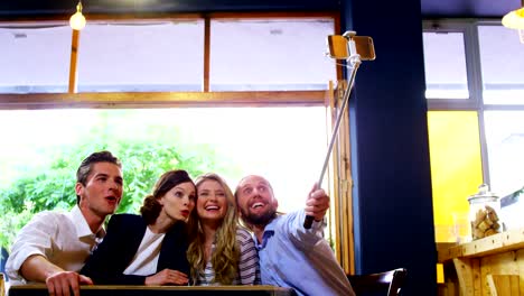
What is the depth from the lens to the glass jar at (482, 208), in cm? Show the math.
Edges: (482, 184), (485, 237)
True size across the view ~ 29.8 cm
Apparent size = sqrt((485 - 482)**2 + (237 - 184)**2) = 53 px
Focal length ~ 630 px
Distance = focal length * true size / apparent size = 630 * 29.8 / 53 = 354.2 cm
